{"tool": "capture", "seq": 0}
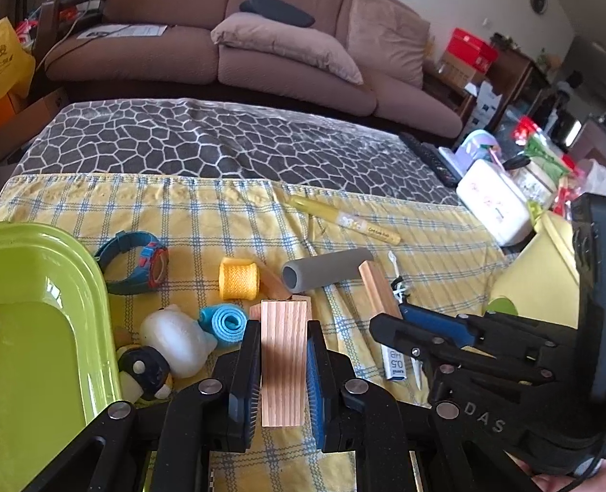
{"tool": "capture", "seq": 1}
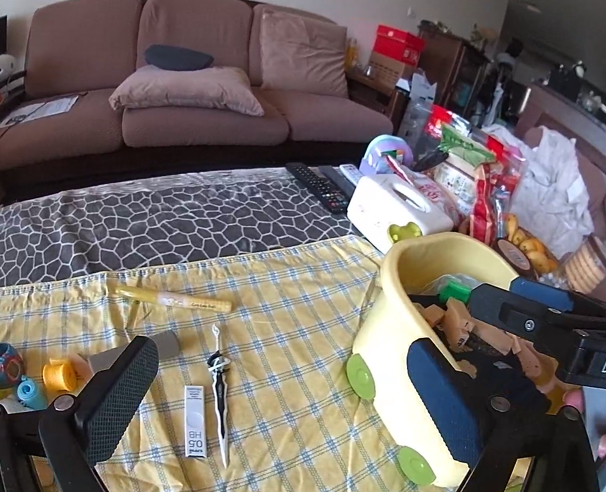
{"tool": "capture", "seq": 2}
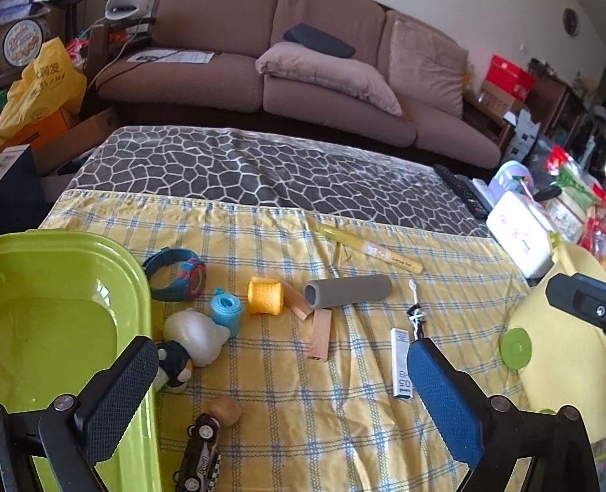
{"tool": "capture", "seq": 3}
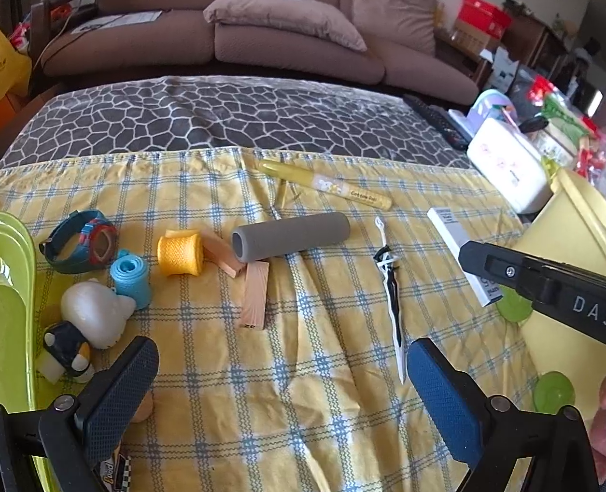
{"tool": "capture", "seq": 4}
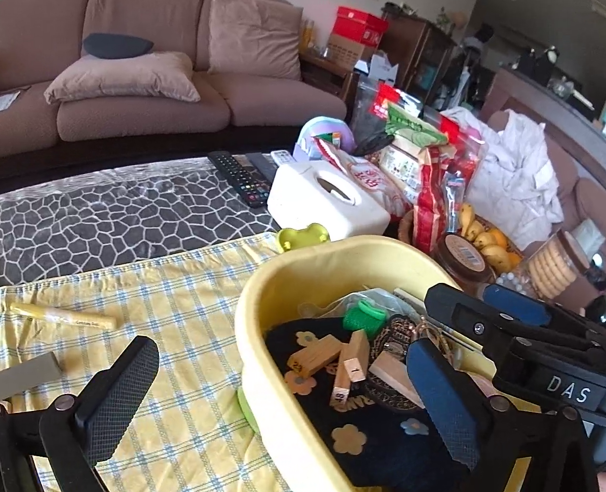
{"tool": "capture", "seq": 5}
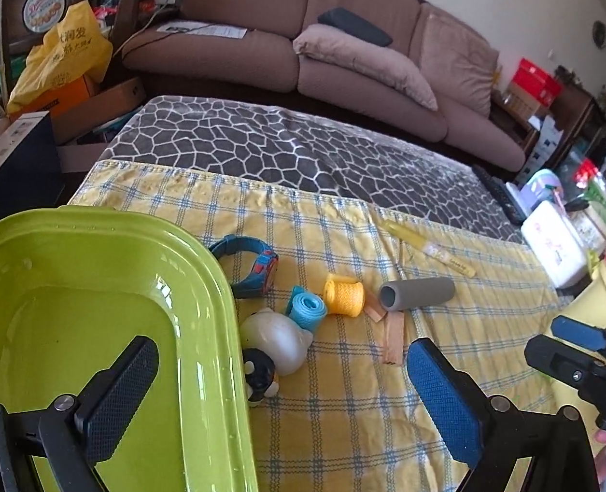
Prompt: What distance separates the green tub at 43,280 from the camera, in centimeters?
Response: about 16.7 centimeters

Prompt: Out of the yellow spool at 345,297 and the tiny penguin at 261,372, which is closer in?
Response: the tiny penguin

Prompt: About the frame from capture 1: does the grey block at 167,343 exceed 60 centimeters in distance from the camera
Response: no

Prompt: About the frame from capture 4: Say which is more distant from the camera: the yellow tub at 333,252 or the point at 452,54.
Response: the point at 452,54

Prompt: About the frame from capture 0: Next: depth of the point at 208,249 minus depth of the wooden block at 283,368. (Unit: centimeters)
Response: about 15.4 centimeters

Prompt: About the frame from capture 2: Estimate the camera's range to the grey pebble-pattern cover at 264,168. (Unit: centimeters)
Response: about 45.4 centimeters

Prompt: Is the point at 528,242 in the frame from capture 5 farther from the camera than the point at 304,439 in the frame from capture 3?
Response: yes

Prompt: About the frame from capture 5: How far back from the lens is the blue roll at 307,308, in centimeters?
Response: about 20.9 centimeters

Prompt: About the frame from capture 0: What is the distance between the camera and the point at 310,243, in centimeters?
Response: about 30.9 centimeters

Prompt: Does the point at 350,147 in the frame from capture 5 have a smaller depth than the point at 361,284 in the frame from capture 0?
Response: no

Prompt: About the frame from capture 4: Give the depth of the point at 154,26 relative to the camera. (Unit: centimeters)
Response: about 102.1 centimeters

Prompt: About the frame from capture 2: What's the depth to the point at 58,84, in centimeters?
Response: about 55.3 centimeters

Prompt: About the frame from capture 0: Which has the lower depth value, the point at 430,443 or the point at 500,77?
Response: the point at 430,443

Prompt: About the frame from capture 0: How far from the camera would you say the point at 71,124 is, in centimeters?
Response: about 31.4 centimeters

